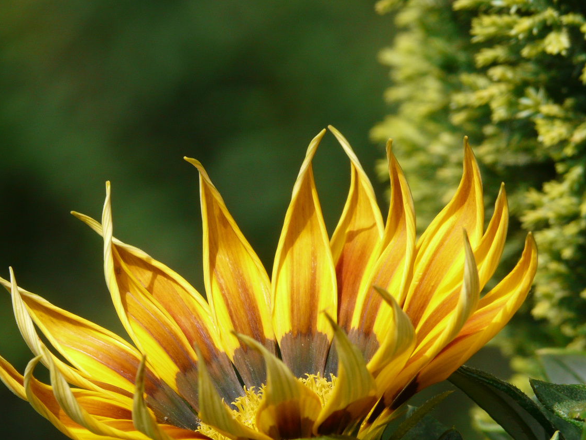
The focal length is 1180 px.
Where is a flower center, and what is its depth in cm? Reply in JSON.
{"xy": [253, 404], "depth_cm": 17.7}
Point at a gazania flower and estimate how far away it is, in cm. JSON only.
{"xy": [273, 327], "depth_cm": 17.1}
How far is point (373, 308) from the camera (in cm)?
16.4
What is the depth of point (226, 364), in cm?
17.6
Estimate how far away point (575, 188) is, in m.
0.199
